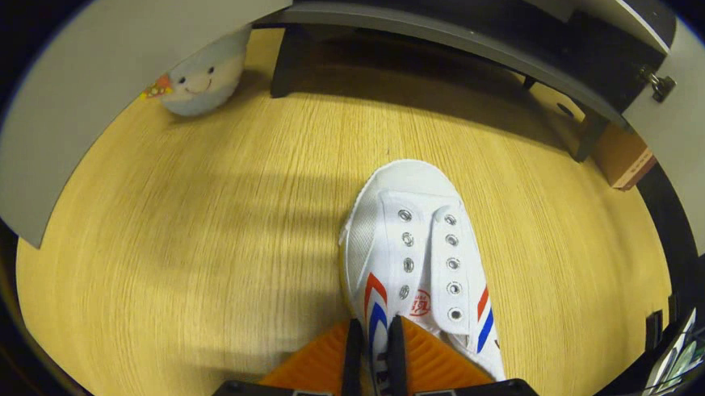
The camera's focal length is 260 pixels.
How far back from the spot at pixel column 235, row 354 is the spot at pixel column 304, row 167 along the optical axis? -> 9.5 cm.
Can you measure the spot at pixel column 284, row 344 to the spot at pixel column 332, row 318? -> 4.1 cm.
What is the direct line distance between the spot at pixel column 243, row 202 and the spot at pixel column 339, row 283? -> 11.0 cm.
